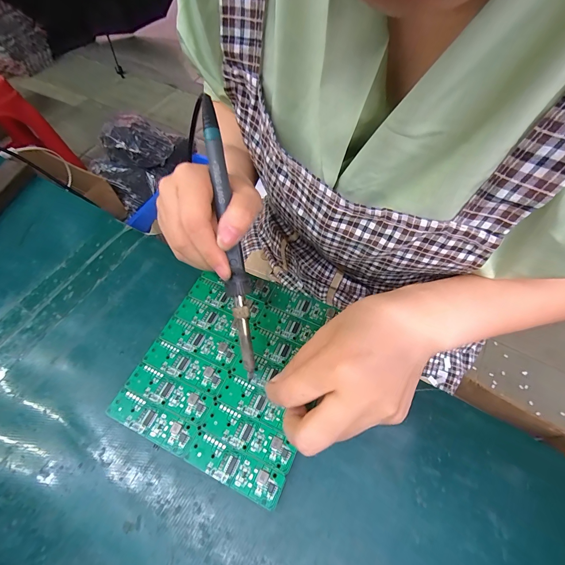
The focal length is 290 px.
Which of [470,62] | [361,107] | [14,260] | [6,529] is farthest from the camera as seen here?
[14,260]

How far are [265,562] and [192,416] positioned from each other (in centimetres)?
10.0

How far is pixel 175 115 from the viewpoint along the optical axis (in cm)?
164.5

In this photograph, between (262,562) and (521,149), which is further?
(262,562)

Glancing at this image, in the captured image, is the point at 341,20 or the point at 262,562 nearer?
the point at 341,20

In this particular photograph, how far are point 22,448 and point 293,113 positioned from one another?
31.0 cm

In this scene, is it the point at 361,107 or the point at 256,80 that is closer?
the point at 361,107

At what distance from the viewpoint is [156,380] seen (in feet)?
0.737

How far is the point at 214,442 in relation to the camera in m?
0.203

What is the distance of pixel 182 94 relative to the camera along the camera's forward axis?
1.759 meters

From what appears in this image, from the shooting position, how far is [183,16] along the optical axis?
0.270 metres

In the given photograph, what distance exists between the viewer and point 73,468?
0.205 m

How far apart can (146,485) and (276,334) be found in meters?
0.138

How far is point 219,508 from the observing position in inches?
7.64

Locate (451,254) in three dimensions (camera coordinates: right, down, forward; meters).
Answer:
(0.115, -0.019, 0.197)

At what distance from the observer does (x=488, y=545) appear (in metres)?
0.183

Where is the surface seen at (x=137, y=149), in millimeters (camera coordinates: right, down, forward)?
(-468, -430, 934)

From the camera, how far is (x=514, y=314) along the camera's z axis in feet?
0.720

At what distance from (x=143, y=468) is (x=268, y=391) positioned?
108mm

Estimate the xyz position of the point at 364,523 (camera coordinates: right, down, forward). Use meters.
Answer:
(0.053, 0.157, 0.188)

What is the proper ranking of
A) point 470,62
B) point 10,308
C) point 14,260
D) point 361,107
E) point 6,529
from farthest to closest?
point 14,260
point 10,308
point 6,529
point 361,107
point 470,62

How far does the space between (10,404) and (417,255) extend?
0.327 metres

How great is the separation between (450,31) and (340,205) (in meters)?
0.101
